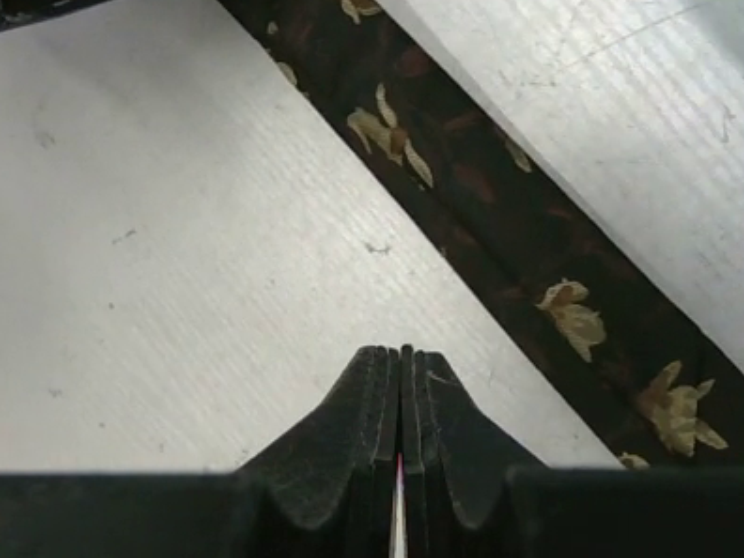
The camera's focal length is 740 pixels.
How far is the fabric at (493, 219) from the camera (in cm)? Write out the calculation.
Real size: about 4.3 cm
Edge pixels: (449, 262), (542, 172)
Apparent size = sqrt((542 - 449)^2 + (262 - 172)^2) = 129 px
Depth = focal length * real size / apparent size = 740 * 4.3 / 129 = 24.7 cm
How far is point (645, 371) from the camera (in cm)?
22.6
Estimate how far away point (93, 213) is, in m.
0.29
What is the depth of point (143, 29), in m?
0.28
